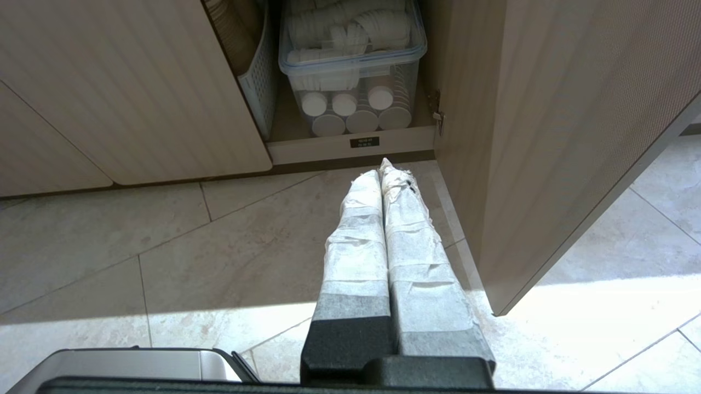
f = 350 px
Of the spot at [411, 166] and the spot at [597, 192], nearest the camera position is the spot at [597, 192].
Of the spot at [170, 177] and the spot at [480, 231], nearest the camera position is the spot at [480, 231].
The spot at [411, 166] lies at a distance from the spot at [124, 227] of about 76.1cm.
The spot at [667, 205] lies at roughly 79.8cm from the camera.
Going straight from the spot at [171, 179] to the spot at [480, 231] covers 76.3cm.
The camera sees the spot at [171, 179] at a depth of 91.6cm.
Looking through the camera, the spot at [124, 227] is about 90.6cm away.
